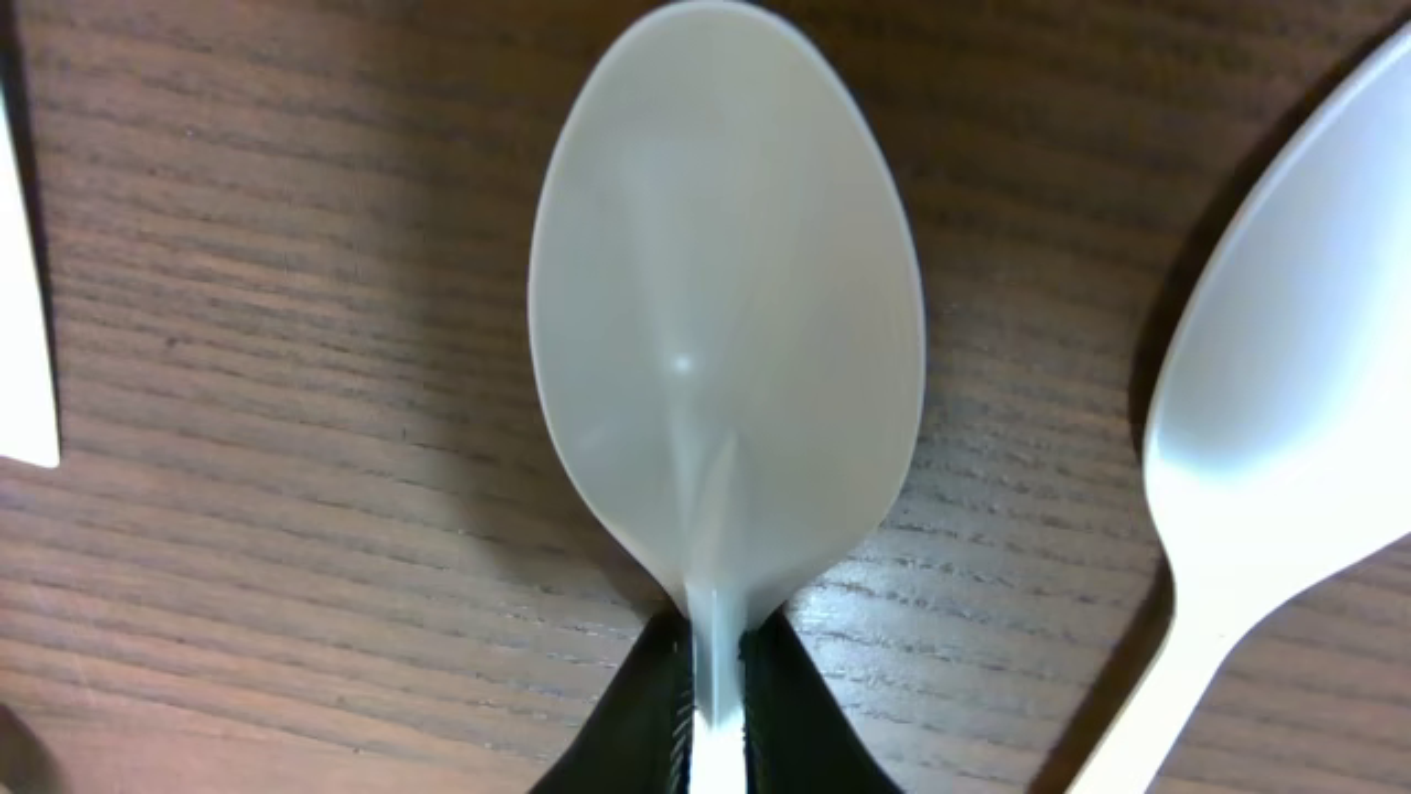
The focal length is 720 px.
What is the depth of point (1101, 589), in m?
0.092
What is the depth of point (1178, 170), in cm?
6.8
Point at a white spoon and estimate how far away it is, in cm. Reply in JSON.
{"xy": [728, 331], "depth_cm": 7.6}
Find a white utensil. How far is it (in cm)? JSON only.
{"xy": [27, 378], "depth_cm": 8.5}
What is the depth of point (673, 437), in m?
0.082
